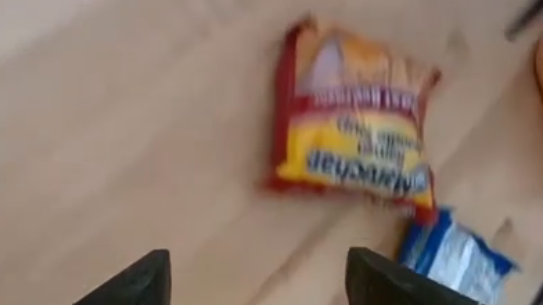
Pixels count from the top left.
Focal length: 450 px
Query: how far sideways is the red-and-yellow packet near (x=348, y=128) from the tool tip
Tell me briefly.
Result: Estimate: 2.5 in right.
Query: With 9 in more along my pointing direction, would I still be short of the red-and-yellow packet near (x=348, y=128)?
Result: No
